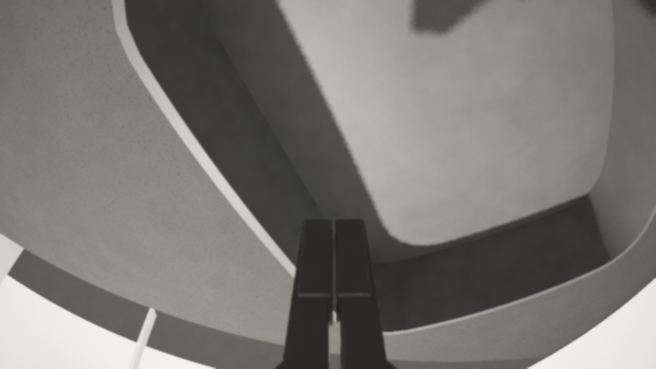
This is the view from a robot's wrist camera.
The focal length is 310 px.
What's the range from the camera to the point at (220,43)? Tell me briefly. The depth is 15.8 cm.
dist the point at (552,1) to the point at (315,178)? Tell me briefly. It comes to 20.3 cm.
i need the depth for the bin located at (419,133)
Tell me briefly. I'd estimate 19.2 cm.
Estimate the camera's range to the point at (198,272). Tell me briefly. Estimated at 31.4 cm.
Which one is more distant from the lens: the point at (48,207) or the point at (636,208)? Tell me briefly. The point at (48,207), by depth.
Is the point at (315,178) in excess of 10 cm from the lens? Yes.
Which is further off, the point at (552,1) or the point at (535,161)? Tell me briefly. I think the point at (535,161).
